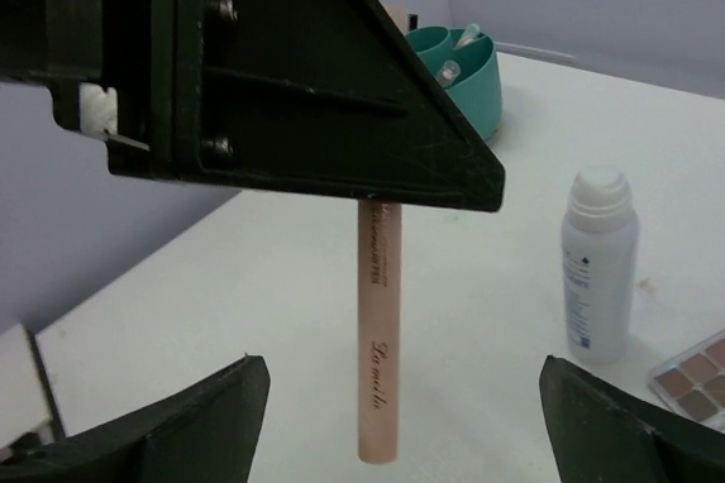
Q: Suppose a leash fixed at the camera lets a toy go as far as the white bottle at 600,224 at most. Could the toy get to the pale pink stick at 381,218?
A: yes
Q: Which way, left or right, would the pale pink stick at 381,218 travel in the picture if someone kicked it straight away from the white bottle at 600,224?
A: left
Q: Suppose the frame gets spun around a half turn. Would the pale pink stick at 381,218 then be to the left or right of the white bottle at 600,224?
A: right
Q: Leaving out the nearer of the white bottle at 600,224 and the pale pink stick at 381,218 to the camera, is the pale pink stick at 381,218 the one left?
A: no
